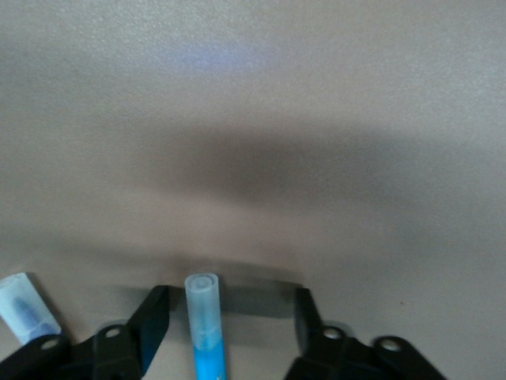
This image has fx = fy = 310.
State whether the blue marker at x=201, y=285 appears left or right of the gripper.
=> left
